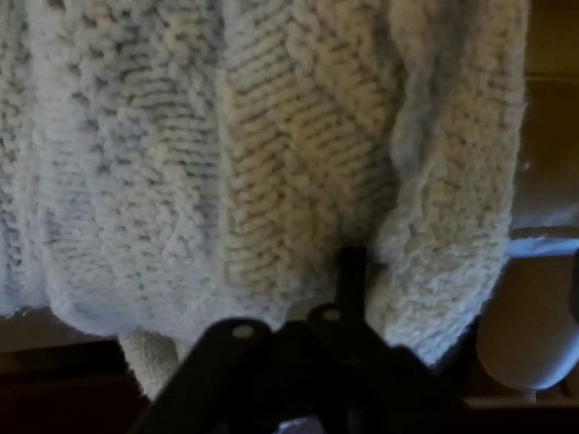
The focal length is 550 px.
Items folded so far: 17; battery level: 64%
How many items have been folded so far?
17 items have been folded so far.

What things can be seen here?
A white knitted textile, a black gripper, a pale rounded object and some brown surfaces.

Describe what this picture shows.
A cream-white chunky knitted item hangs in front of a dark gripper, with brownish surfaces and a pale rounded object at the right.

At what distance from the camera does the white knit blanket @ (186, 131) appear in inches? Roughly is fine.
The camera is 7 inches from the white knit blanket @ (186, 131).

how about the surface at (204, 245), is it farther than 4 inches from the camera
Return a boolean.
true

